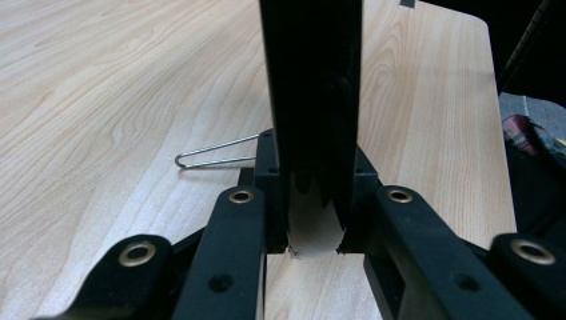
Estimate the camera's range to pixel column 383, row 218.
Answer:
2.9 in
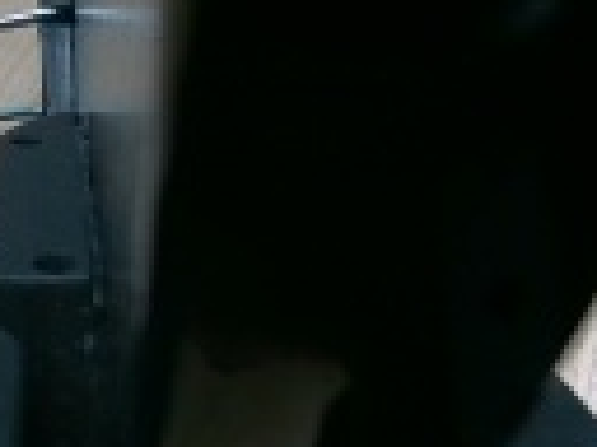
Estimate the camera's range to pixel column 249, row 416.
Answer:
2.4 in
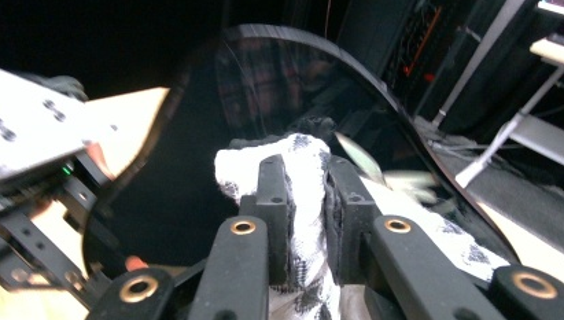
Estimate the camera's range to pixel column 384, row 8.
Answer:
53.7 in
